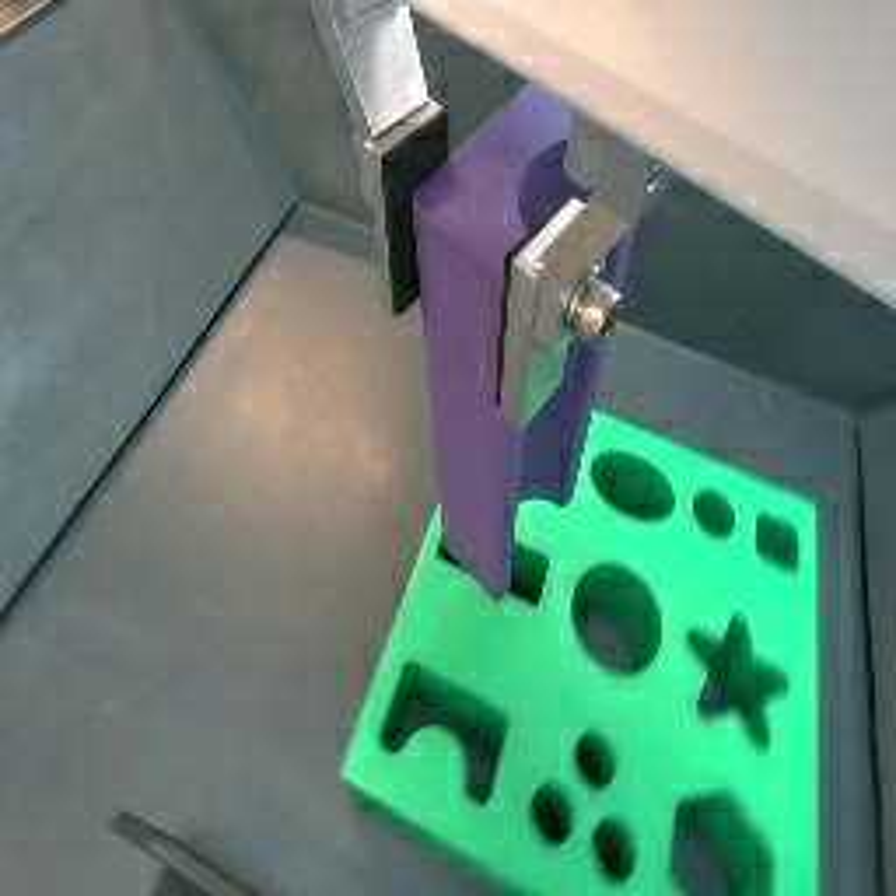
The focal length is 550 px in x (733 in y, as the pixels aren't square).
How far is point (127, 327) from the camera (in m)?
0.433
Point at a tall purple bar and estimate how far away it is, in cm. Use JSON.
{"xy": [505, 183], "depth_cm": 13.1}
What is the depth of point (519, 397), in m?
0.138
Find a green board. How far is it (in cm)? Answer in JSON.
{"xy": [638, 708], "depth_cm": 29.6}
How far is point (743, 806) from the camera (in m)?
0.275
